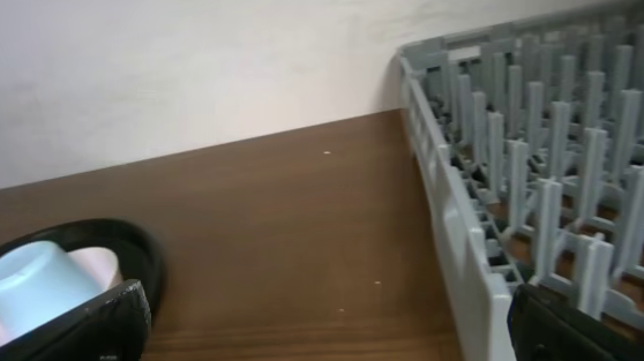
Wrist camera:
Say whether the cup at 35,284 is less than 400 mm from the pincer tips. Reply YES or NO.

YES

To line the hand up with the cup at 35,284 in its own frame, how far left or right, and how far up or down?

221 mm left; 131 mm down

